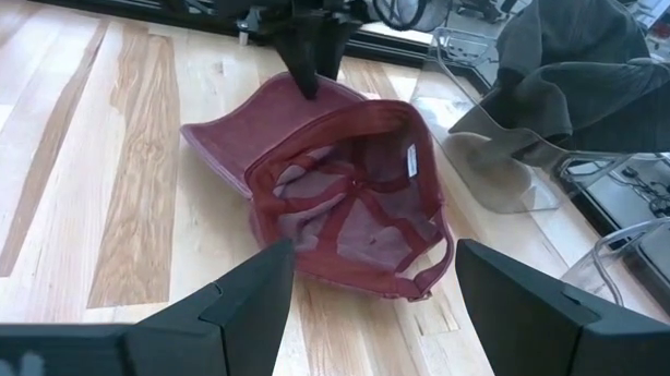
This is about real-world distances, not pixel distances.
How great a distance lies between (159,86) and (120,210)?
6.85 inches

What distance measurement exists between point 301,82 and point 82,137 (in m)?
0.199

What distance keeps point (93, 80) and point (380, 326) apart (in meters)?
0.368

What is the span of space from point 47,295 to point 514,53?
42.8 centimetres

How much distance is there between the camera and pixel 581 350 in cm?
5.7

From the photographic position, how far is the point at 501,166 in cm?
48.1

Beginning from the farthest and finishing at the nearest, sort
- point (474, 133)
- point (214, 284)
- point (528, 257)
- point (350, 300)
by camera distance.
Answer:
point (474, 133) > point (528, 257) > point (350, 300) > point (214, 284)

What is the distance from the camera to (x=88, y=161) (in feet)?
0.965

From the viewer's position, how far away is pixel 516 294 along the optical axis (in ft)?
0.244

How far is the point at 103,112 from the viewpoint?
0.338 metres

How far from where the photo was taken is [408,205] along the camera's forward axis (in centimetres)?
33.1

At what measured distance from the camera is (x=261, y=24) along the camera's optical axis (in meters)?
0.328

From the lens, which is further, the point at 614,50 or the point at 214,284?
the point at 614,50

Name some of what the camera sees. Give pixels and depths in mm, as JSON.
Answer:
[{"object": "cap", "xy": [341, 198], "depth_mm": 337}]

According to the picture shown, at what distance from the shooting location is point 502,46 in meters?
0.367

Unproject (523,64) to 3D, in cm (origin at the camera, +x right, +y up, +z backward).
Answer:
(18.4, 12.1, -34.1)

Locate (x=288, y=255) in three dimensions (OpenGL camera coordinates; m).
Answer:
(-0.013, -0.018, -0.097)
